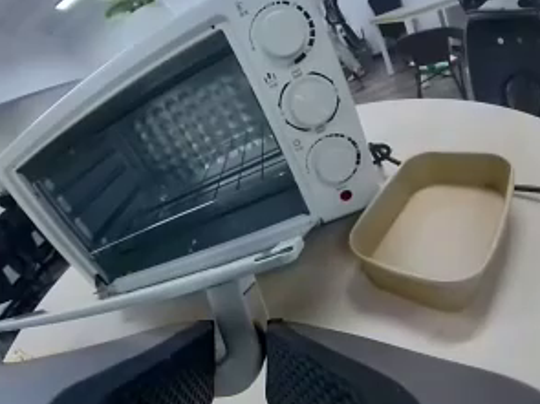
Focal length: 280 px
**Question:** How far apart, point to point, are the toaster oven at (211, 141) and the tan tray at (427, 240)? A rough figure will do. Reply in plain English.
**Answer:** About 40 centimetres.

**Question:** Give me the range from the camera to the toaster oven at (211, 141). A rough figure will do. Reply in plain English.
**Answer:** The depth is 53 centimetres.

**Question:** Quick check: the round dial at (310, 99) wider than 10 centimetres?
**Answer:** nope

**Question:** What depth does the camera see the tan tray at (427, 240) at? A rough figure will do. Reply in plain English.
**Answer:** The camera is 23 centimetres from the tan tray at (427, 240).

